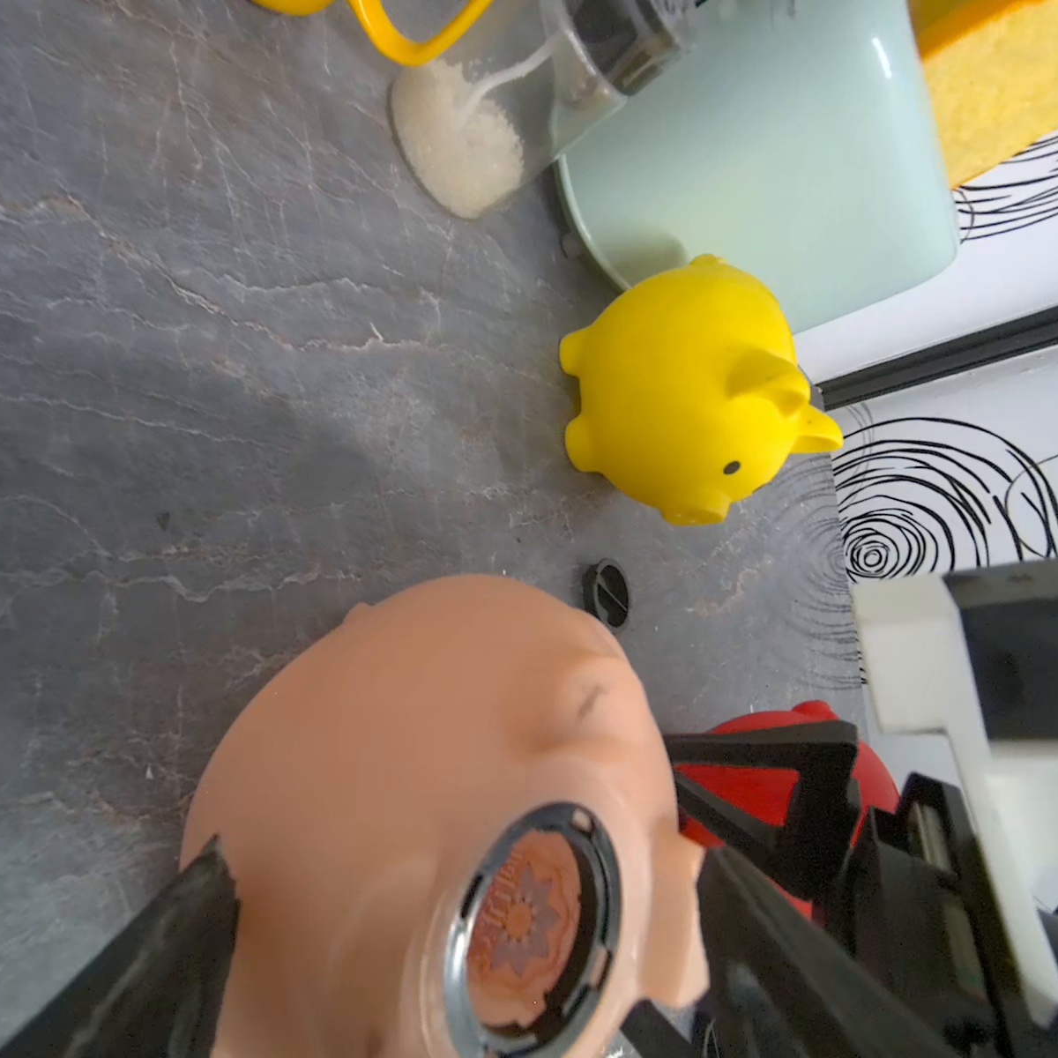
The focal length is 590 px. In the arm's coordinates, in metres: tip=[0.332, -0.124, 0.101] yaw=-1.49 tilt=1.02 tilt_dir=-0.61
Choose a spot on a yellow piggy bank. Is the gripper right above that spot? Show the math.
Yellow piggy bank: at (695, 416)
Spot straight below the gripper: (205, 800)
Error right in the picture ≈ 0.170 m
Error up in the picture ≈ 0.137 m
Picture right, in the arm's axes = (cos(yaw), sin(yaw)) = (cos(-1.49), sin(-1.49)) = (0.081, -0.997)
Picture up, in the arm's axes = (-sin(yaw), cos(yaw)) = (0.997, 0.081)
Move = error right * picture right + error up * picture up = 0.170 * (0.081, -0.997) + 0.137 * (0.997, 0.081) = (0.150, -0.158) m
New position = tip + move = (0.332, -0.124) + (0.150, -0.158) = (0.482, -0.282) m
Distance to move = sqrt(0.150^2 + (-0.158)^2) = 0.218 m
Lined up (within 0.02 m)? 0.218 >= 0.02, so no
